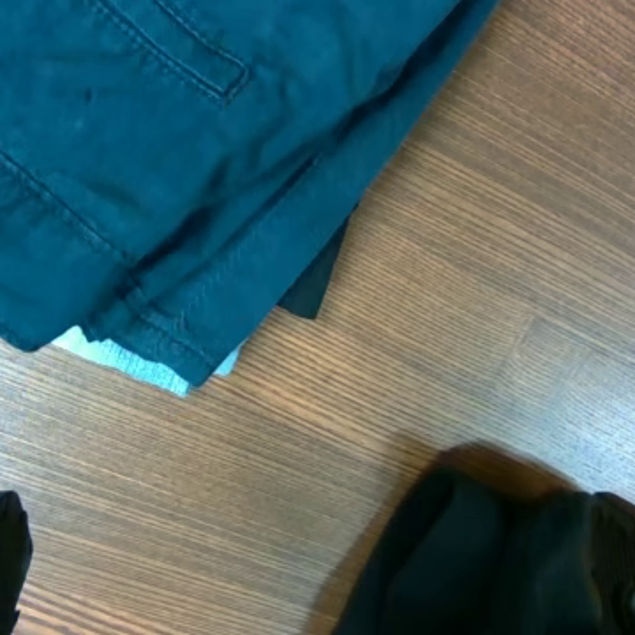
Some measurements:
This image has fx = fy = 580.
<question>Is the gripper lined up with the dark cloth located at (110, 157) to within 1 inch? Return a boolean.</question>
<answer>false</answer>
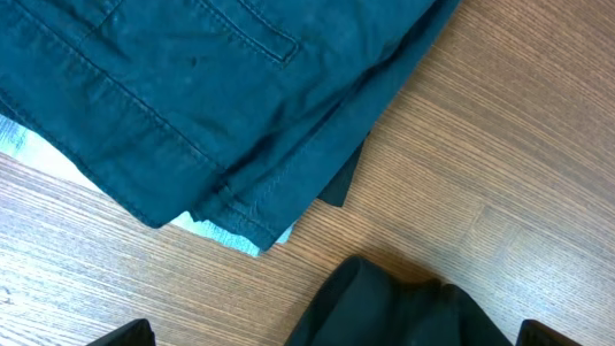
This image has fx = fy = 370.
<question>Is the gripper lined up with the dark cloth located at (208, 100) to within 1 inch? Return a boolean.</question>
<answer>false</answer>
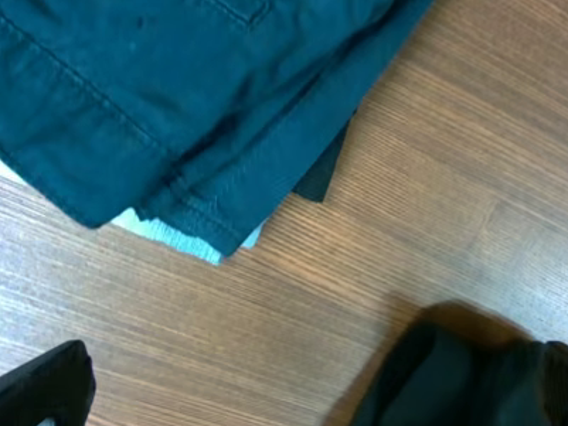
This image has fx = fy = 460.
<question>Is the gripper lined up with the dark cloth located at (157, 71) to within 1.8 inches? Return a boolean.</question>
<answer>false</answer>
